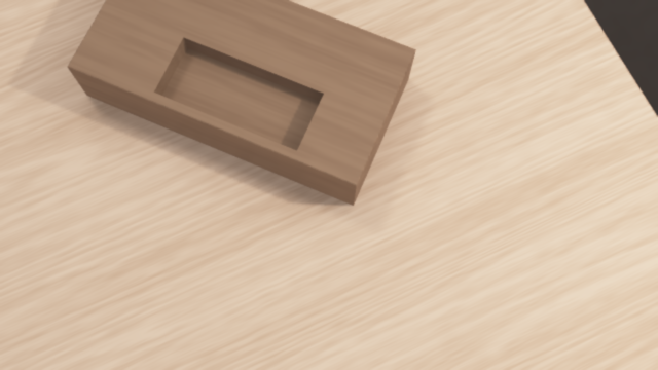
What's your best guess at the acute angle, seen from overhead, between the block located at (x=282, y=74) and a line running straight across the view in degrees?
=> 23°
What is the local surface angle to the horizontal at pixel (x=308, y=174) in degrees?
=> 90°
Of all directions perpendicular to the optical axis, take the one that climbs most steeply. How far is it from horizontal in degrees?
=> 17°
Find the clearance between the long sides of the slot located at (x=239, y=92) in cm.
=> 4 cm
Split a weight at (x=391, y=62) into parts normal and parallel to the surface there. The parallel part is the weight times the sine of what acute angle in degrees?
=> 0°
